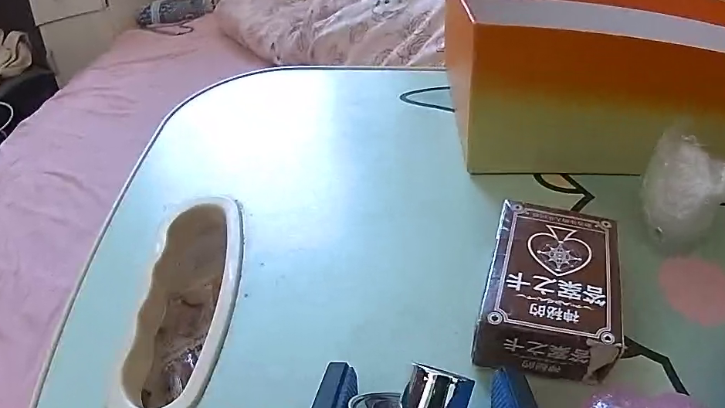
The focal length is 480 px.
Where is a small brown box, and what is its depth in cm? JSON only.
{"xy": [551, 304], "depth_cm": 12.6}
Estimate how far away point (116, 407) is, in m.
0.122
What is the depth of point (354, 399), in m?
0.109
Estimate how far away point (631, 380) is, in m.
0.132
